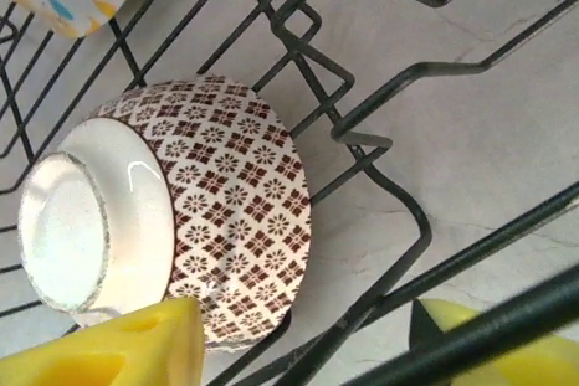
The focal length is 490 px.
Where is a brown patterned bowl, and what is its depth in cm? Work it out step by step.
Position in the image: (196, 157)
Edge pixels: (28, 177), (309, 231)
Apparent size = sqrt((309 - 28)**2 + (231 - 177)**2) = 286 px
Real size ~ 9.6 cm
Depth = focal length * real size / apparent size = 490 * 9.6 / 286 = 16.4 cm
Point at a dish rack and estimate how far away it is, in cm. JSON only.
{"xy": [418, 374], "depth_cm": 5.9}
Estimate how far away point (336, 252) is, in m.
0.200
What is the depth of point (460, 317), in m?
0.079
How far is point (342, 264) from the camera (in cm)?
19.8
